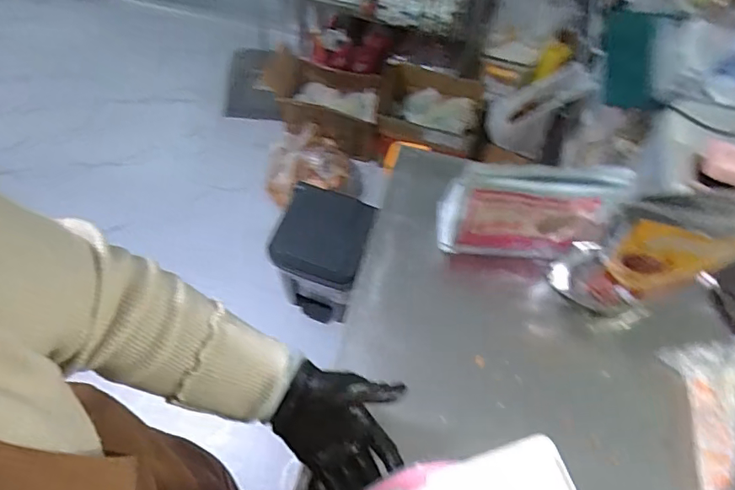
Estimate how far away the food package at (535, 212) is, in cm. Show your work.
Opposite edges: (436, 210), (611, 215)
True span ≈ 22.9 cm
Apparent span = √((611 − 436)² + (215 − 210)²) = 175 px
Focal length ≈ 500 px
Depth = focal length × true span / apparent span = 500 × 22.9 / 175 = 65.4 cm
